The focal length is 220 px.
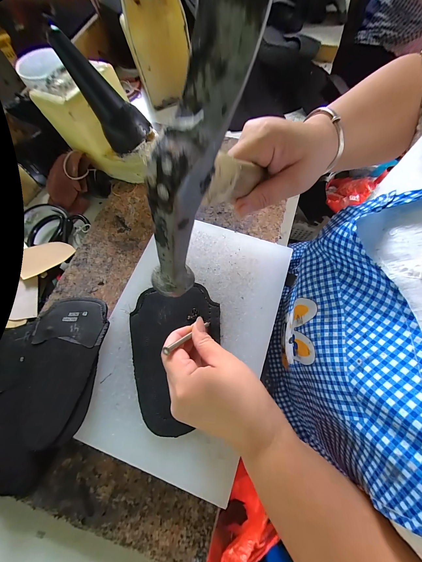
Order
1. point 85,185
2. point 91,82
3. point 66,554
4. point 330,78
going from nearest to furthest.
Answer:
point 66,554
point 91,82
point 85,185
point 330,78

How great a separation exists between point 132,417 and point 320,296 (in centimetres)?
22.6

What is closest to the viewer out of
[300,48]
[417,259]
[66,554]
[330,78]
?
[417,259]

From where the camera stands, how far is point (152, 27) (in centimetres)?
42.1

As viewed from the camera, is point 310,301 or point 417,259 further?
point 310,301

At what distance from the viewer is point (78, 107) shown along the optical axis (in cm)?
30.9

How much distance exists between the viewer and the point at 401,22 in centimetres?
77.2

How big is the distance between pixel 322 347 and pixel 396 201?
12.4cm

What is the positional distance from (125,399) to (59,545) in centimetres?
17.9

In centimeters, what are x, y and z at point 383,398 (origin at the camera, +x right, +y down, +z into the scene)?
(10.4, 7.1, 13.1)

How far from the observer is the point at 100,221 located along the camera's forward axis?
362mm

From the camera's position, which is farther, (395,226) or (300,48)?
(300,48)

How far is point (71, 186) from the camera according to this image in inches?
15.48

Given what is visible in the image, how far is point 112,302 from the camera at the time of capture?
31.1 centimetres

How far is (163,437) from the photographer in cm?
21.8

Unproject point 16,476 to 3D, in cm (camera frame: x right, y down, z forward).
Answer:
(-21.2, 21.4, 23.6)

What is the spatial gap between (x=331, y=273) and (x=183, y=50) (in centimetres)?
56.2

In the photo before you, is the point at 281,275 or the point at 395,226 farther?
the point at 281,275

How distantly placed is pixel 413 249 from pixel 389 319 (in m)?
0.051

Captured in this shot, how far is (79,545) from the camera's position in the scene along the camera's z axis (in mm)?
239

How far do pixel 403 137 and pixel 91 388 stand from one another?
43.4 centimetres

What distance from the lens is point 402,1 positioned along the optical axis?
0.753m

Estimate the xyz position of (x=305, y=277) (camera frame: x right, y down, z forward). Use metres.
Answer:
(0.095, -0.003, 0.219)
